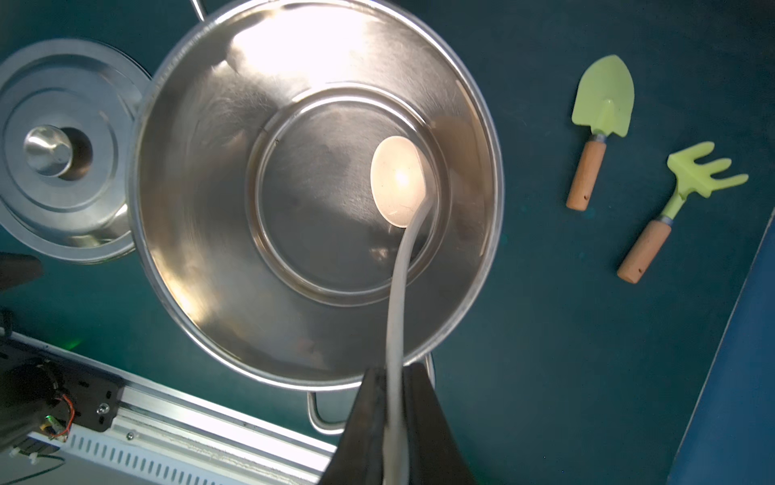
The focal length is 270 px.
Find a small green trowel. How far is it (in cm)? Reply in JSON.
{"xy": [606, 89], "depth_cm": 34.8}
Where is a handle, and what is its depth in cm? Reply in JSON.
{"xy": [655, 235], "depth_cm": 35.0}
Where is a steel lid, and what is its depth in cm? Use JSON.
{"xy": [71, 85], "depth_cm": 32.6}
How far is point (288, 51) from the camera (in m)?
0.24
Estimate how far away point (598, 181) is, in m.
0.36
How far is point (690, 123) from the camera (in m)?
0.36
